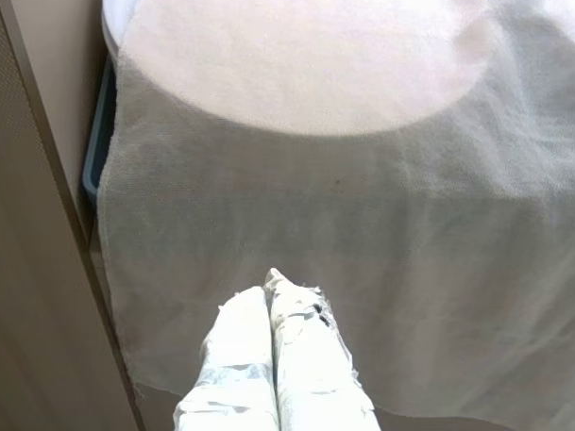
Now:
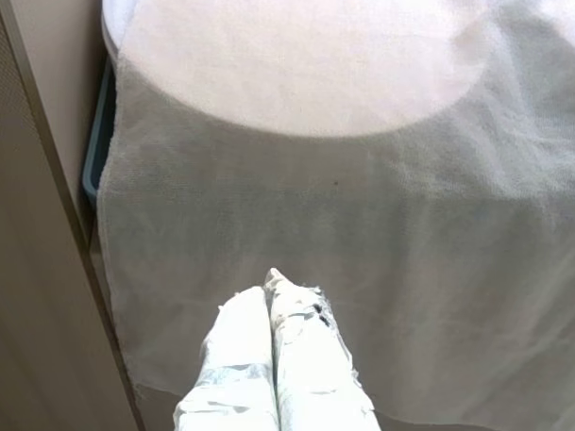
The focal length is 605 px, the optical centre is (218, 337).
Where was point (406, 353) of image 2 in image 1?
[407, 352]
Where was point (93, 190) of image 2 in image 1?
[93, 188]
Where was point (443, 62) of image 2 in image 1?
[445, 61]
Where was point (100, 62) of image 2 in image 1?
[100, 61]
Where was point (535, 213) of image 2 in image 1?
[537, 212]
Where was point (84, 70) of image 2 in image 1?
[84, 68]
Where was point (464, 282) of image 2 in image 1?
[465, 281]
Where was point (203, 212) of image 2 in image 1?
[204, 211]
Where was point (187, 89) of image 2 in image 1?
[188, 87]
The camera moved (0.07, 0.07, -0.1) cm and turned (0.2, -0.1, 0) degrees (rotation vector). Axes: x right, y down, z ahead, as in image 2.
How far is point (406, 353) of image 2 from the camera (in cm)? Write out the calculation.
Match in image 1: (407, 352)
Lens distortion: small
Without the rotation = (407, 352) rotated by (-0.2, 0.1, 0) degrees = (408, 354)
Parallax in x = 408 - 406 = 2 px, too small to triangulate
Estimated depth: about 43.8 cm
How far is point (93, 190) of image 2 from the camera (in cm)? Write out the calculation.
Match in image 1: (93, 188)
Lens distortion: small
Without the rotation = (93, 188) rotated by (-0.2, 0.1, 0) degrees = (94, 190)
Parallax in x = 94 - 93 = 1 px, too small to triangulate
Estimated depth: about 33.6 cm
